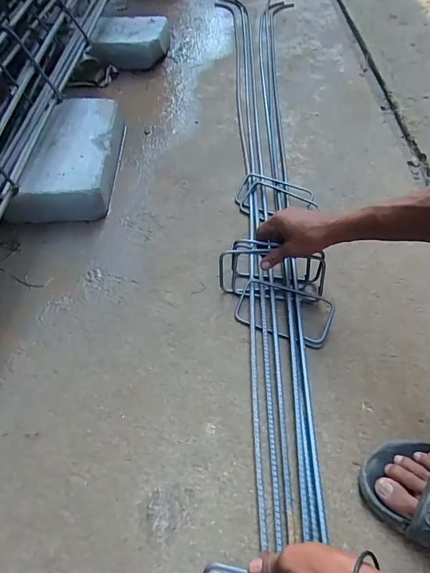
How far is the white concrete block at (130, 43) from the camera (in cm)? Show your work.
Edges: (91, 43), (169, 43)
Real size ~ 23.9 cm
Size in pixels = 169 - 91 = 78 px
Focal length ~ 400 px
Depth = focal length * real size / size in pixels = 400 * 23.9 / 78 = 122.6 cm
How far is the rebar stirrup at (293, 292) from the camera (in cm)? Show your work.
Edges: (232, 289), (332, 322)
Real size ~ 16.3 cm
Size in pixels = sqrt((332 - 232)**2 + (322 - 289)**2) = 105 px
Depth = focal length * real size / size in pixels = 400 * 16.3 / 105 = 62.1 cm
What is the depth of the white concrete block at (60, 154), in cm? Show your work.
Edges: (65, 99), (65, 221)
Real size ~ 26.0 cm
Size in pixels = 221 - 99 = 122 px
Depth = focal length * real size / size in pixels = 400 * 26.0 / 122 = 85.2 cm
